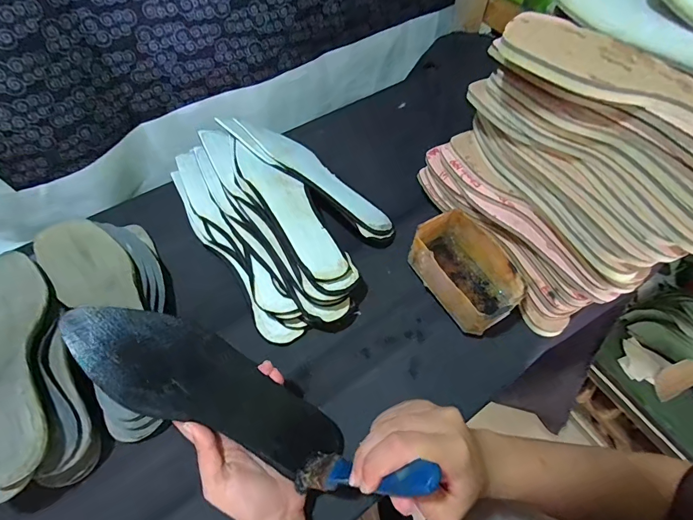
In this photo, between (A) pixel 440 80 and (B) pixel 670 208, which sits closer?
(B) pixel 670 208

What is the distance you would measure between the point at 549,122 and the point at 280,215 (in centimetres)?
27.8

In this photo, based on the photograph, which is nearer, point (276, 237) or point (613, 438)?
point (276, 237)

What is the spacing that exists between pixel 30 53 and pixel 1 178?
19.0 cm

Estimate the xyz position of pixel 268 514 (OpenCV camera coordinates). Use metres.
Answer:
(-0.061, 0.201, 0.302)

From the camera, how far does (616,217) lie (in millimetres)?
334

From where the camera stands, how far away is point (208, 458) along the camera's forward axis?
0.974 ft

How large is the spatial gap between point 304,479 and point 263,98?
697mm

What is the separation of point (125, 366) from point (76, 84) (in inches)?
17.95

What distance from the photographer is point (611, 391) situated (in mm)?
697

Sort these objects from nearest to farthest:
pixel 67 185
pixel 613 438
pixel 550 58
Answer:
pixel 550 58, pixel 67 185, pixel 613 438

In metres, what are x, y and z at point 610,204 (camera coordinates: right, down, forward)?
(0.232, -0.048, 0.336)

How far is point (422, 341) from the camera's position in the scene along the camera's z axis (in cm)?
43.0

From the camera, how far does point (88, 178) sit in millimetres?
656

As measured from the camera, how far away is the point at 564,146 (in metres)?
0.35

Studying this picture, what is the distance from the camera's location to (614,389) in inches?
26.92

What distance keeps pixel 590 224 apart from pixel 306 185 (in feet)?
1.02

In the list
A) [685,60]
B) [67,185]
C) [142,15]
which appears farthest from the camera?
[67,185]

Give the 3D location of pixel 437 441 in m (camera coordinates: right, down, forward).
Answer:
(0.056, 0.111, 0.235)

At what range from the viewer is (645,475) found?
0.29 metres

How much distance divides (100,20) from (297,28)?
1.012 ft

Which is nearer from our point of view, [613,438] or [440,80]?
[440,80]

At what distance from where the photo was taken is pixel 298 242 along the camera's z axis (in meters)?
0.41
